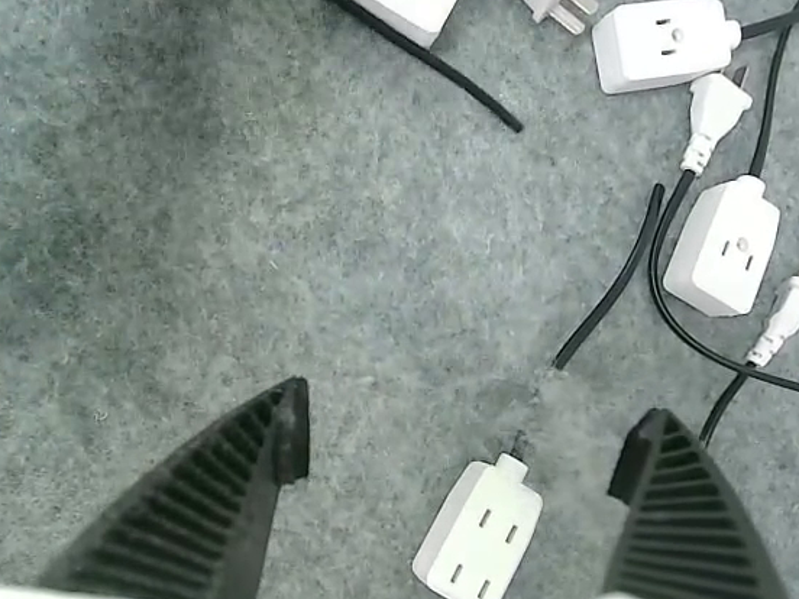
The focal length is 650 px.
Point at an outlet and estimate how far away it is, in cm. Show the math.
Position in the image: (723, 249)
Endpoints: (700, 310), (752, 177)
Span in the image = √((752 - 700)² + (310 - 177)²) = 143 px
True span ≈ 5.8 cm
Distance = focal length × true span / span in the image = 650 × 5.8 / 143 = 26.4 cm
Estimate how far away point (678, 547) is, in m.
0.089
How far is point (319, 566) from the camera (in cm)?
24.6
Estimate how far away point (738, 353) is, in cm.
28.3
